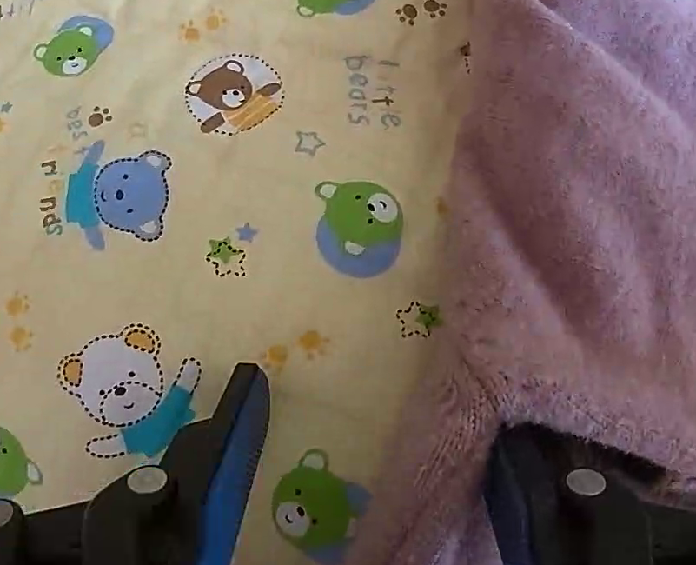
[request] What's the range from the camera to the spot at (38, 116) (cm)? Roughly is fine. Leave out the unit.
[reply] 15
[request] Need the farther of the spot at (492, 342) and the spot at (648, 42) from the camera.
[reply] spot at (648, 42)
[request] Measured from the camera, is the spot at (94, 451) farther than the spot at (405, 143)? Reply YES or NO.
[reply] NO.
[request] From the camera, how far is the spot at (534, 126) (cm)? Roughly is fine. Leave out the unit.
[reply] 12
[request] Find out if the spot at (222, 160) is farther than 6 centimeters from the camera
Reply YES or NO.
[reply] YES.
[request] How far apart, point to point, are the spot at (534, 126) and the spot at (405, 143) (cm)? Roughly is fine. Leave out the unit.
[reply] 5
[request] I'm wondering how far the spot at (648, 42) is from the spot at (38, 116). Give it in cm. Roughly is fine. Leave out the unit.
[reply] 20
